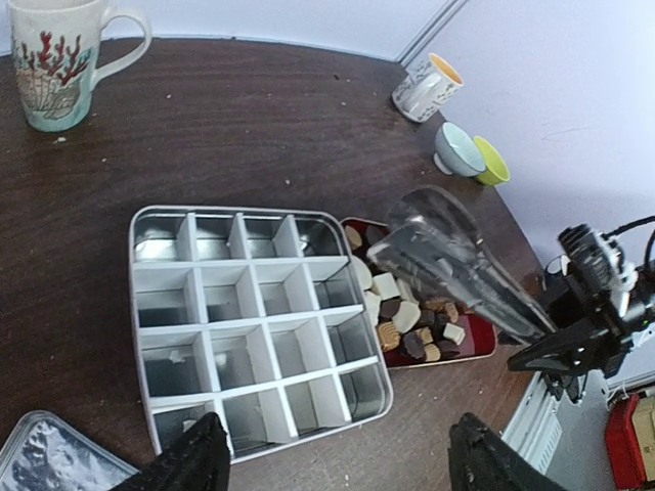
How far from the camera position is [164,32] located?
40.0 centimetres

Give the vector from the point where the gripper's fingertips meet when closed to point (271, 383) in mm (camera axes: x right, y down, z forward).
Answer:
(-45, 33, 126)

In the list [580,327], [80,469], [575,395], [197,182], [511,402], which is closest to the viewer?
[80,469]

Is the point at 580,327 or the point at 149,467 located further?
the point at 580,327

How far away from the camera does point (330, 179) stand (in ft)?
1.378

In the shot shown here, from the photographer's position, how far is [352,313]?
285 millimetres

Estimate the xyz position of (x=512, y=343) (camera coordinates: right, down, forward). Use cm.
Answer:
(15.4, 7.7, 27.1)

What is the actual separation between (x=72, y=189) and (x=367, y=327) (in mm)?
291

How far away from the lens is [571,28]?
0.504 meters

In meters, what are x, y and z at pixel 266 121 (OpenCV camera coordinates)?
(-0.089, -0.170, 0.408)

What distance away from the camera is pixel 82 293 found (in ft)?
0.711

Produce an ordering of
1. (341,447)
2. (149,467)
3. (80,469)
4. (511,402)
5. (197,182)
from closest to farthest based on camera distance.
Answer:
1. (149,467)
2. (80,469)
3. (341,447)
4. (197,182)
5. (511,402)

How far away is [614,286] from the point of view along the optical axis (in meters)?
0.205

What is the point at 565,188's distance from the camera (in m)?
0.638

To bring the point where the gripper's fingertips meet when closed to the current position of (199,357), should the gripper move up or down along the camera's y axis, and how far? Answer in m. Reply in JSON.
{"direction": "down", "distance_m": 0.020}

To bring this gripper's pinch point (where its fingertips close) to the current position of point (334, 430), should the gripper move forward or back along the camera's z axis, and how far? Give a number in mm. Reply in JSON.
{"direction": "forward", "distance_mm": 128}

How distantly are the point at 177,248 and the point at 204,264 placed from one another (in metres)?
0.054

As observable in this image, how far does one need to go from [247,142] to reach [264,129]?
3.8cm

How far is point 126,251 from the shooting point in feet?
0.823

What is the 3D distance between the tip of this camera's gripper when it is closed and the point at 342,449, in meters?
0.216

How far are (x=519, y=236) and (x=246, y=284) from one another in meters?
0.614

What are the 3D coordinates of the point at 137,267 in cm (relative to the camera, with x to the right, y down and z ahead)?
(-13.3, 0.8, 20.5)

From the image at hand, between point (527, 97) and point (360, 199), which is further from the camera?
point (527, 97)

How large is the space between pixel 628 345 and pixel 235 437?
323 millimetres

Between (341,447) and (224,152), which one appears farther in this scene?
(224,152)

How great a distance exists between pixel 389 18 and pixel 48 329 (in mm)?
798

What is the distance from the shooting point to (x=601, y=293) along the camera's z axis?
22.6 centimetres
